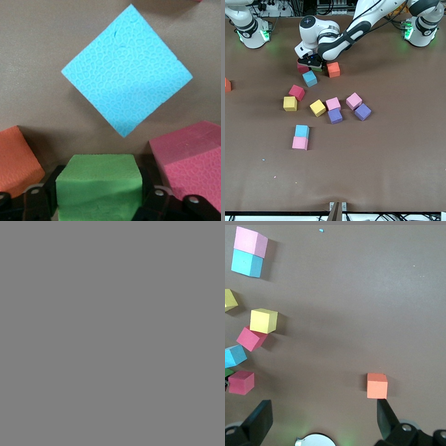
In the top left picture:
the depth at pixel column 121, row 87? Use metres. ~0.110 metres
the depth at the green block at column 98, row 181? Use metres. ~0.124 metres
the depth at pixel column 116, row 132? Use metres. ~0.178 metres
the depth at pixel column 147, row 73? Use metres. ~0.109 metres
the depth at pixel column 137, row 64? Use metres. ~0.108 metres
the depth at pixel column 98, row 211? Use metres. ~0.125 metres
